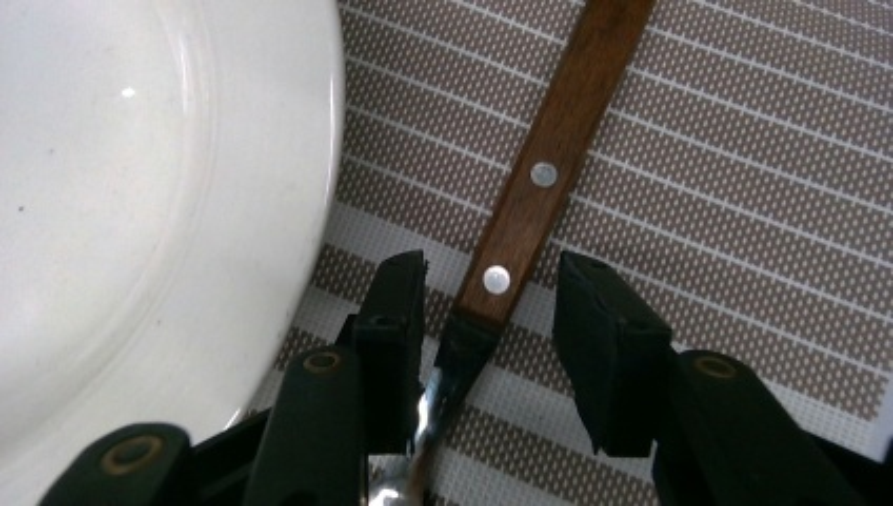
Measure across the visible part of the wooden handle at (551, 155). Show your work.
Actual span ~ 1.3 cm
Edges: (525, 144), (581, 169)
Span in pixels = sqrt((581 - 525)**2 + (169 - 144)**2) = 61 px
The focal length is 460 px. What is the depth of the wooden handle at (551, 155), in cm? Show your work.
Distance = focal length * actual span / span in pixels = 460 * 1.3 / 61 = 9.8 cm
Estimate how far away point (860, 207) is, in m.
0.118
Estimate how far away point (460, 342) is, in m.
0.093
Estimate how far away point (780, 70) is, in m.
0.124
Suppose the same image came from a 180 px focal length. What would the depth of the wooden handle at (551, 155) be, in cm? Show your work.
Distance = focal length * actual span / span in pixels = 180 * 1.3 / 61 = 3.8 cm
